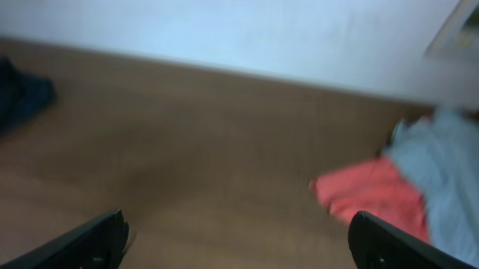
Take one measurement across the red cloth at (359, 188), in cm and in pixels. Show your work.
Real size: about 18.9 cm
Edges: (317, 178), (424, 204)
Apparent size = sqrt((424 - 317)^2 + (204 - 178)^2) = 110 px
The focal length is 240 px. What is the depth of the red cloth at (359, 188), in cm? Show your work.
Depth = focal length * real size / apparent size = 240 * 18.9 / 110 = 41.2 cm
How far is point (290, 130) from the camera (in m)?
0.549
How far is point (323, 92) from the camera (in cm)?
65.3
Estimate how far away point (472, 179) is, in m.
0.433
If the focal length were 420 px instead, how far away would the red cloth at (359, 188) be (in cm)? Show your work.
Depth = focal length * real size / apparent size = 420 * 18.9 / 110 = 72.2 cm
